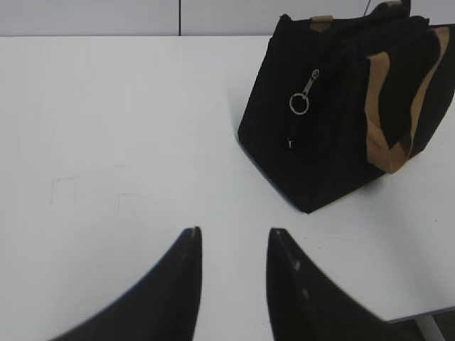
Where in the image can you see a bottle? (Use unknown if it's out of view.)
unknown

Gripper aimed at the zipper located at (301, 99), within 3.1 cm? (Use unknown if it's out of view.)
no

